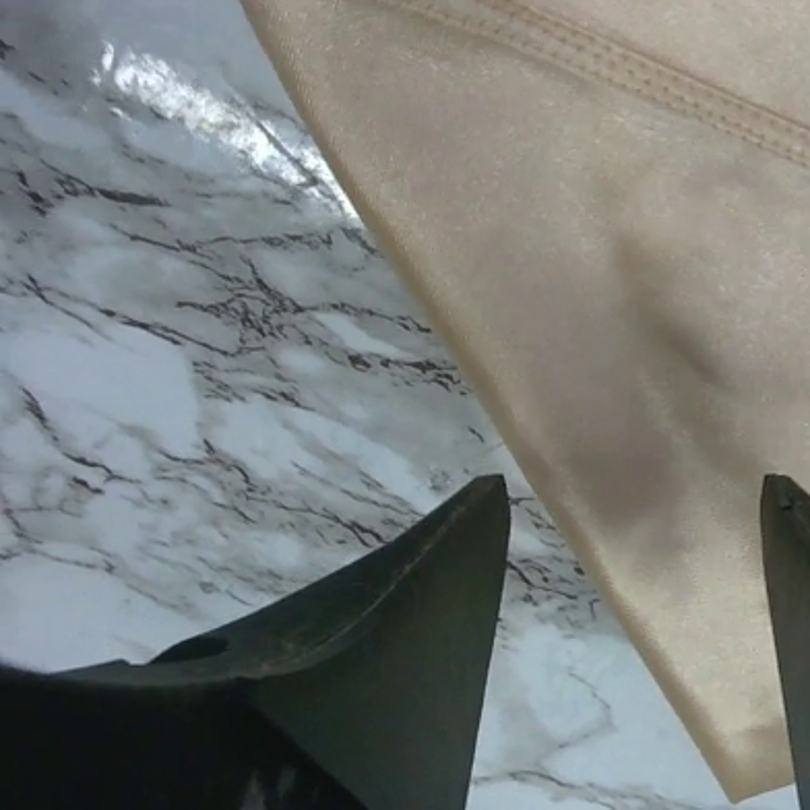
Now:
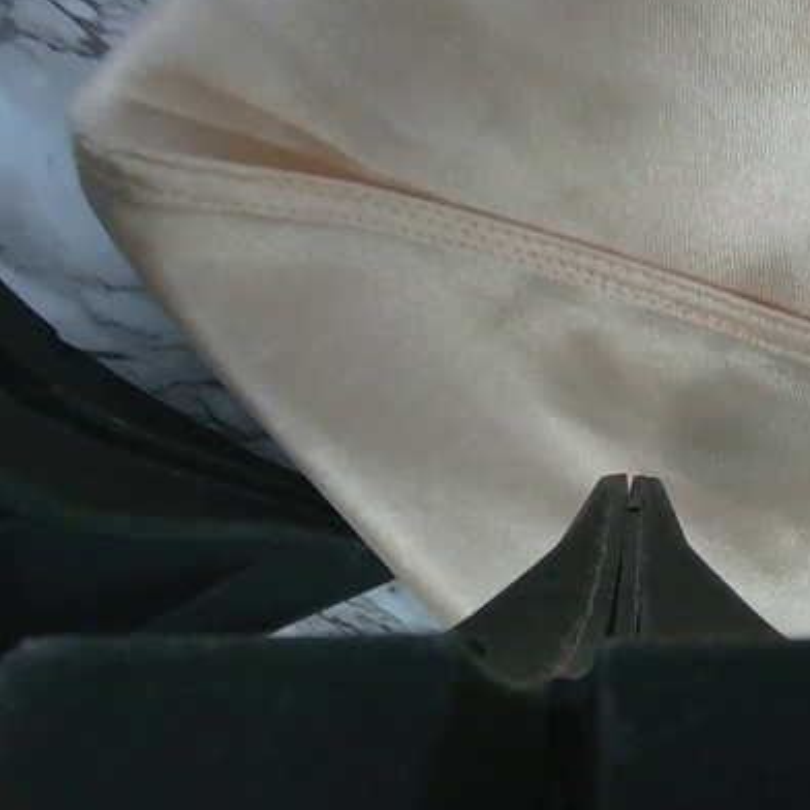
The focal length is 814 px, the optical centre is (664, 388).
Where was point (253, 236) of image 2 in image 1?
[428, 56]
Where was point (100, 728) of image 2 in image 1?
on the gripper
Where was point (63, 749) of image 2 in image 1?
on the gripper
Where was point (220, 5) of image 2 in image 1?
out of view
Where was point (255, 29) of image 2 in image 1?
out of view
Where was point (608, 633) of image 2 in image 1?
on the gripper
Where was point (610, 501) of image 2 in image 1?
on the gripper
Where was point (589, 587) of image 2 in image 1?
on the gripper
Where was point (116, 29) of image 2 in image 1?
out of view
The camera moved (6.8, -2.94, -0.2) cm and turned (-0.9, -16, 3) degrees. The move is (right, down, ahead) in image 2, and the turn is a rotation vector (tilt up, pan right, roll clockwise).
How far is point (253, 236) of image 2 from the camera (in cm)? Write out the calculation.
In image 1: (428, 56)
Lens distortion: small
Without the rotation = (428, 56) rotated by (0.9, 16, -3) degrees = (644, 62)
Shift in x = 644 - 253 = 391 px
Pixels from centre = 644 - 664 = -20 px
Depth = (focal length × move right - pixels from centre × move ahead) / shift = (814 × 6.8 - (-20) × (-0.2)) / 391 = (5535.2 - 4) / 391 = 5531.2 / 391 = 14.1 cm
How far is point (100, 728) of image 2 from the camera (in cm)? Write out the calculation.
In image 1: it moves with the camera, so can't triangulate
Depth by eye ≈ 3.2 cm
